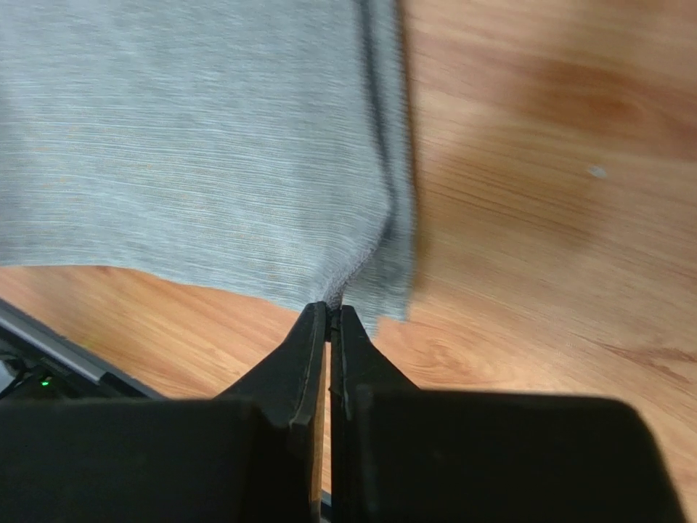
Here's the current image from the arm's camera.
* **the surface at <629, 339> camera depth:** 5.4 inches
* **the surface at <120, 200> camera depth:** 8.2 inches
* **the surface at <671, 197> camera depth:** 4.4 inches
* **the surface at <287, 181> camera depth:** 6.3 inches
